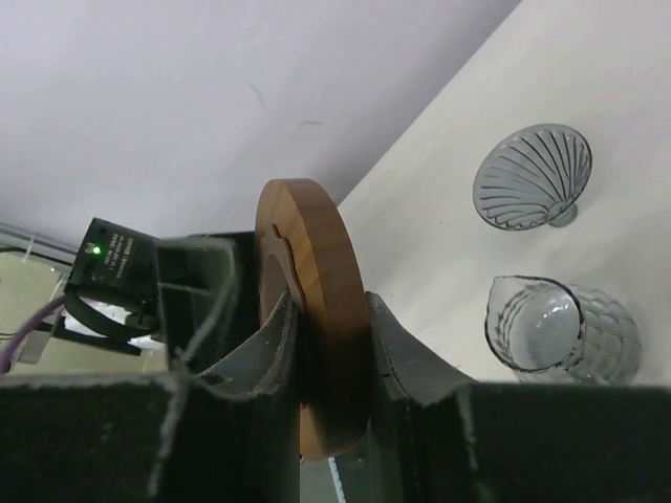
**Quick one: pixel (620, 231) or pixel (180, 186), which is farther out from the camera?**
Pixel (180, 186)

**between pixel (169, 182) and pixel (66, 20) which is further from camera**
Pixel (169, 182)

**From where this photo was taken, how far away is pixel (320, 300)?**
About 0.110m

